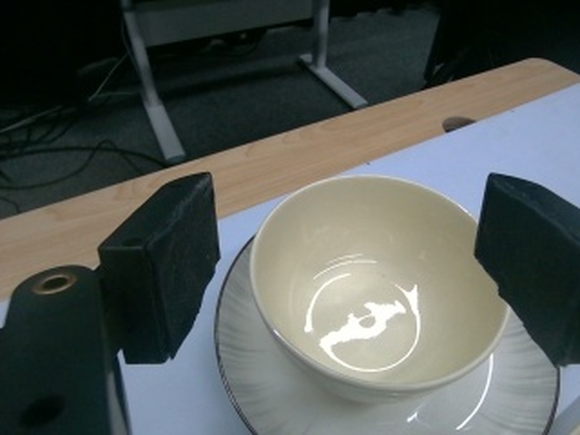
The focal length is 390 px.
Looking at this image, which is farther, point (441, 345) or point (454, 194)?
point (454, 194)

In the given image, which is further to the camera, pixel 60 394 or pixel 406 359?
pixel 406 359

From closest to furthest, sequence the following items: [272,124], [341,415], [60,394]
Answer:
[60,394]
[341,415]
[272,124]

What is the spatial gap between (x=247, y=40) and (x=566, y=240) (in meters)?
2.089

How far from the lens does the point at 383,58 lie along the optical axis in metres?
1.855

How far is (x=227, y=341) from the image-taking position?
0.203 metres

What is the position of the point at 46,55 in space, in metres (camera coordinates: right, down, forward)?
(-0.813, -0.544, 1.368)

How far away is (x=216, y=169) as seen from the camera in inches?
14.57

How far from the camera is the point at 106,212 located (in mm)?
329

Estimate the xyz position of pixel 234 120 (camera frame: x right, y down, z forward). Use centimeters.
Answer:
(-20.5, -36.8, 150.7)

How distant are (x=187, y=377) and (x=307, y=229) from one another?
104mm

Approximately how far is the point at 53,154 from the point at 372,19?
1.789 metres

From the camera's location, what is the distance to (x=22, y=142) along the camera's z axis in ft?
4.691

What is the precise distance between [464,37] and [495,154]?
1.116 m

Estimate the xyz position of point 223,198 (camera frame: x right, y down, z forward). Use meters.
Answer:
(-0.055, -0.016, 0.340)

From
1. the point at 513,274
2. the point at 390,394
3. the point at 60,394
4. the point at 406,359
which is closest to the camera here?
the point at 60,394

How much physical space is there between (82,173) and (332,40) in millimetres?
1348

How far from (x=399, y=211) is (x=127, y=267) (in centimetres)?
17.9

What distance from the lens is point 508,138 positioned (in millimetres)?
374

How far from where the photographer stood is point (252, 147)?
39.5 cm

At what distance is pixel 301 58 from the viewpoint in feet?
5.945

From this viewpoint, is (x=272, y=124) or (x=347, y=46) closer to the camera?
(x=272, y=124)

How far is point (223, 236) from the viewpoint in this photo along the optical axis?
28.9cm
